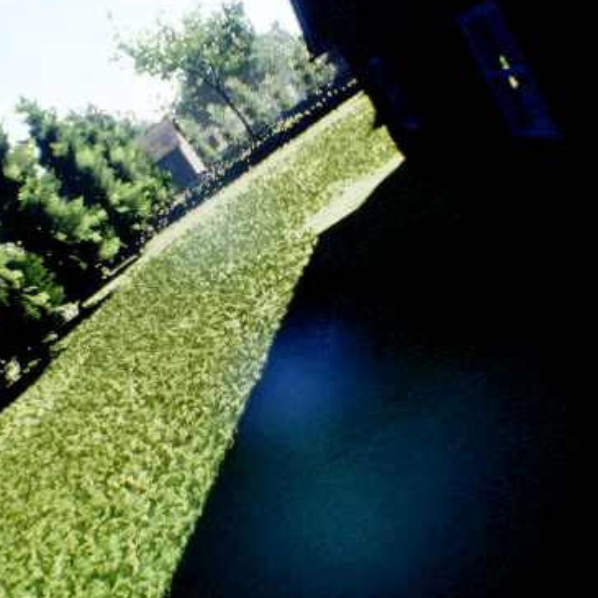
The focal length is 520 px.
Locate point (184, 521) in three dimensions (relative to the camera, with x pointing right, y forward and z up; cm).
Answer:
(-118, 528, -227)

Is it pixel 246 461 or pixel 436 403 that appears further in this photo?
pixel 246 461

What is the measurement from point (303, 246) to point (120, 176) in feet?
123

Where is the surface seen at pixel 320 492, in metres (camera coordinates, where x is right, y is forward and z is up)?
(0.17, 4.53, -1.65)

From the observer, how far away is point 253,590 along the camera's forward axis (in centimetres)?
403

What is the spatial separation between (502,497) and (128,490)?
15.3 ft

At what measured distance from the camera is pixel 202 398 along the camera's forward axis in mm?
7636

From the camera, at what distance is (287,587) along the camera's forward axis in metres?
3.84

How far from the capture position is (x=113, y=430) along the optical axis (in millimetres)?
8927

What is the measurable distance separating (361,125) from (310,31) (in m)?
11.6

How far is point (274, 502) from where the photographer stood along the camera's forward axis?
4.76 m

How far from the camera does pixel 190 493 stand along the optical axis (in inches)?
222

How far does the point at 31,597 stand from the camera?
5820 mm

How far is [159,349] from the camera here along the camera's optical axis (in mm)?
11378

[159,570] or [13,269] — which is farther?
[13,269]

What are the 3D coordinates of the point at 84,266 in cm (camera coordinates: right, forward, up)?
(-1014, 2382, 152)

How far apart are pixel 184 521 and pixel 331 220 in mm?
8374

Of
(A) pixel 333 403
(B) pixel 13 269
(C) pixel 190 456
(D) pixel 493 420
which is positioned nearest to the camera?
(D) pixel 493 420

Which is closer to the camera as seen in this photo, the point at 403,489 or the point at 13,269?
the point at 403,489

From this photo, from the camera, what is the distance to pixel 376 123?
20.4 meters

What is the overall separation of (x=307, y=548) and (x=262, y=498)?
3.20ft

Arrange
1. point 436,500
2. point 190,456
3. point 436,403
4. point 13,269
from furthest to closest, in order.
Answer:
point 13,269, point 190,456, point 436,403, point 436,500

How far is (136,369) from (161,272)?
10754 mm
